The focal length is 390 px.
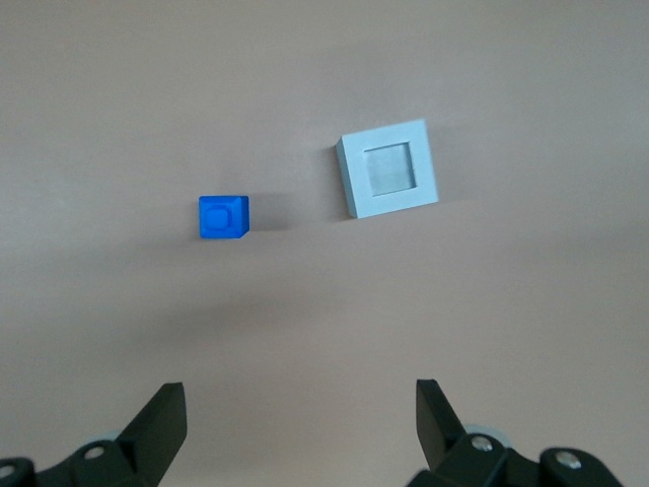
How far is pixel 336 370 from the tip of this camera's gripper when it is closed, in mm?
385

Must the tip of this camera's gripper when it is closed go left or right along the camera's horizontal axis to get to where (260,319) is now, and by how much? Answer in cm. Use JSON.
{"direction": "left", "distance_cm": 8.0}

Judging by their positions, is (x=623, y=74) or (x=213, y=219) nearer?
(x=213, y=219)

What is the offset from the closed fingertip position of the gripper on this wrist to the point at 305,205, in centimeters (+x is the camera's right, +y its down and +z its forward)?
(-2.0, -10.2, 34.3)

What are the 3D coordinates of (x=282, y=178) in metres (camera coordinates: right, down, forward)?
(-0.059, -0.083, 0.492)

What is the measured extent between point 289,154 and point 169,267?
208mm

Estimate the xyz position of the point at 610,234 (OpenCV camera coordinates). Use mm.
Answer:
(383, -13, 526)

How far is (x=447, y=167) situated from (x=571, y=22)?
0.792ft

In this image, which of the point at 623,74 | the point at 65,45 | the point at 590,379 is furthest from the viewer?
the point at 590,379

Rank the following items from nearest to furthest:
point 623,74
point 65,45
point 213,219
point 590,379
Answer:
point 213,219
point 65,45
point 623,74
point 590,379

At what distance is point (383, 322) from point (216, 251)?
0.236 m

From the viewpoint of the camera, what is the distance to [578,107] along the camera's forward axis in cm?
50.5

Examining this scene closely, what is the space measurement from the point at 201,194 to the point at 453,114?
335 mm

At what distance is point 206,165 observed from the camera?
48.4cm

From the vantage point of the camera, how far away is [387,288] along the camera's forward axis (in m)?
0.515

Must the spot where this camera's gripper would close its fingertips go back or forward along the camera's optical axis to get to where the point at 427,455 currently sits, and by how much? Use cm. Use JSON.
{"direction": "back", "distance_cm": 3.3}

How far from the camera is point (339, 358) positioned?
52.0 cm

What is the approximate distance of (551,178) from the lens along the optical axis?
1.685 ft

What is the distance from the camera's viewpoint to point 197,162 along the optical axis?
0.483 m

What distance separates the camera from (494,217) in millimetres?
514

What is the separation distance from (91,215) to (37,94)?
0.154m

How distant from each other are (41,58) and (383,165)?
42.3 centimetres

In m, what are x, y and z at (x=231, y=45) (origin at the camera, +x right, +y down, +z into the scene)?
(-0.118, -0.242, 0.471)

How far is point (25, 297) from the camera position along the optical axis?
0.485 metres

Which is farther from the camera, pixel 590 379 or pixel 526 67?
pixel 590 379

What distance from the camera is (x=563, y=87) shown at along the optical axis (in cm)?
50.1
